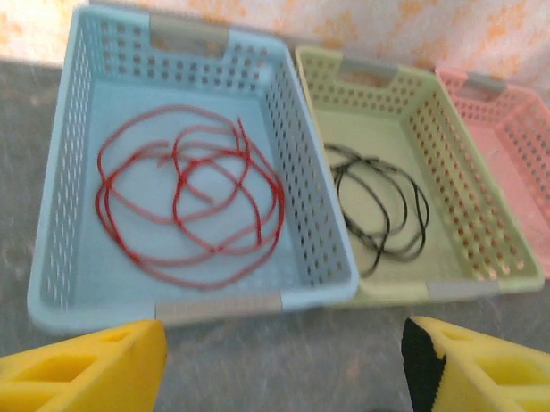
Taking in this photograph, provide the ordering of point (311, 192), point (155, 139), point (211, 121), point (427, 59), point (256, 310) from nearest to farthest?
point (256, 310) < point (311, 192) < point (155, 139) < point (211, 121) < point (427, 59)

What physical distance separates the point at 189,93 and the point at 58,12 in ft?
0.471

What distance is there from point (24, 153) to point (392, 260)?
37.7 cm

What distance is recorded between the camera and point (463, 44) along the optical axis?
46.3 centimetres

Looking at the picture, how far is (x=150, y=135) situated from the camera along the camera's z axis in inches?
14.39

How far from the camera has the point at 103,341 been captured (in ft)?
0.255

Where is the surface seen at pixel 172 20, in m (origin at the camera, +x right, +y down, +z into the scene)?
(-0.102, -0.186, 0.350)

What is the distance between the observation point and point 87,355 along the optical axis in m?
0.072

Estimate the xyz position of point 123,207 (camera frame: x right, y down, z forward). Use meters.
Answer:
(-0.136, 0.001, 0.315)

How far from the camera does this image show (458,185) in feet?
1.380

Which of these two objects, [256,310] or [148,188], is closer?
[256,310]

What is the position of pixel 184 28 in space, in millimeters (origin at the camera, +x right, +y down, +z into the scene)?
(-92, -180, 353)

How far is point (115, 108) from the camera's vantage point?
36.8 cm

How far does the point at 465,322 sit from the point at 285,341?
0.695 feet

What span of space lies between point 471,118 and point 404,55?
195 mm

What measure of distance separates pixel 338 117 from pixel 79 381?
0.462m

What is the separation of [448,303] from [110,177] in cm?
37.3

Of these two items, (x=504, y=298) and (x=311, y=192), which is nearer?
(x=311, y=192)

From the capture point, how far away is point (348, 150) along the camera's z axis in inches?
17.61

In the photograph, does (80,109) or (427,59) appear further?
(427,59)

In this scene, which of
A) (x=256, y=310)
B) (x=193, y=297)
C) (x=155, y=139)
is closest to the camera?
(x=256, y=310)

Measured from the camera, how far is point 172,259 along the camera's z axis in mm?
305

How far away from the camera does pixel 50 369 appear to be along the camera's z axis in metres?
0.072
